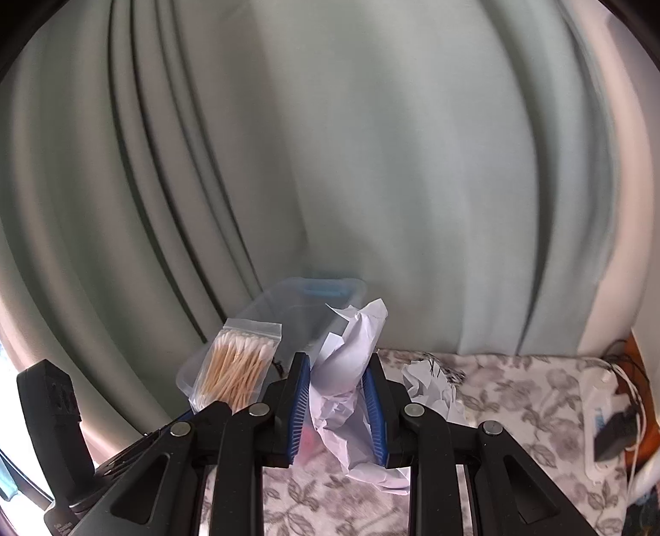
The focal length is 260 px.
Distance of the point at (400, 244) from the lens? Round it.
36 centimeters.
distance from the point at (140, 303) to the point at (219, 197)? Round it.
23 centimeters.
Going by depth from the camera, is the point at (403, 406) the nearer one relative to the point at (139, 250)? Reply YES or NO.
YES.
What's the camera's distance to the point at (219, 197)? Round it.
44 centimeters.
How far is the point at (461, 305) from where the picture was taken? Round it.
37 centimeters.
